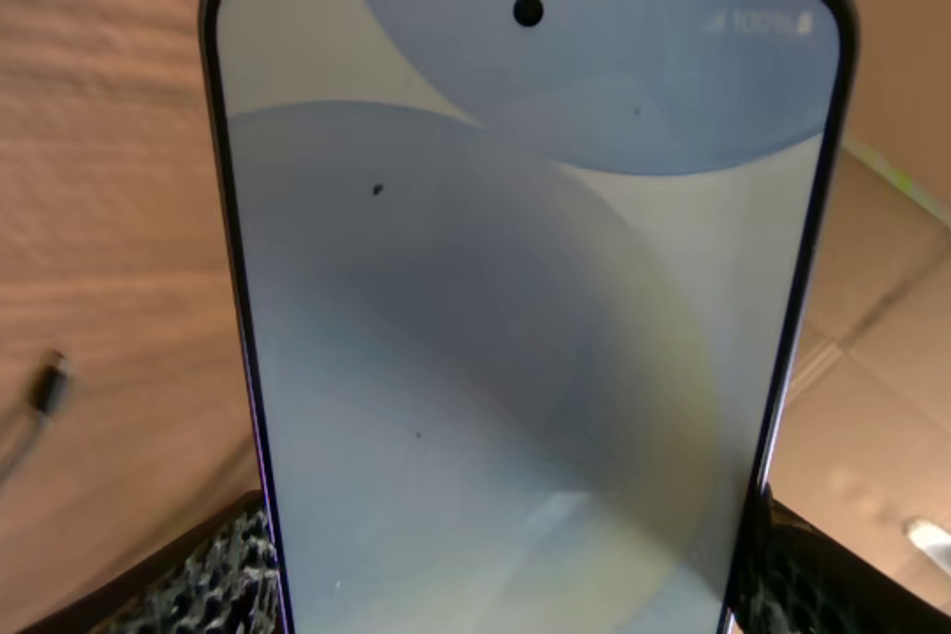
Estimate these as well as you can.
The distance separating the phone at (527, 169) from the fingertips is 5.7 cm.
